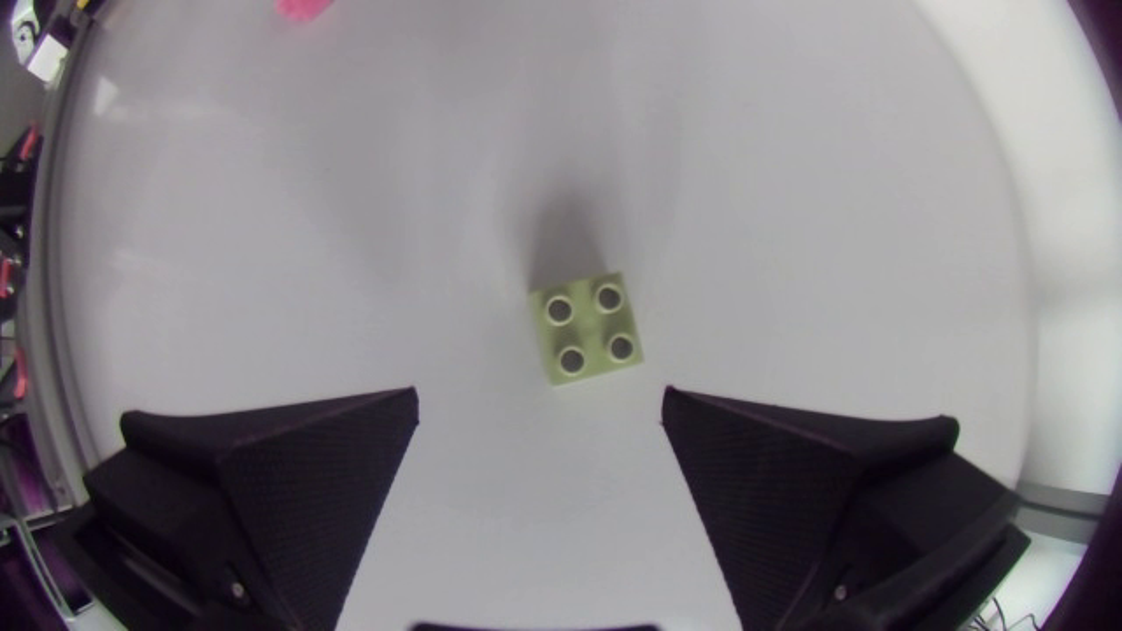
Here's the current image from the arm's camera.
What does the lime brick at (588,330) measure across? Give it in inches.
around 1.3 in

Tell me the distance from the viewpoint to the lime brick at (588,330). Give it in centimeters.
around 12.7 cm

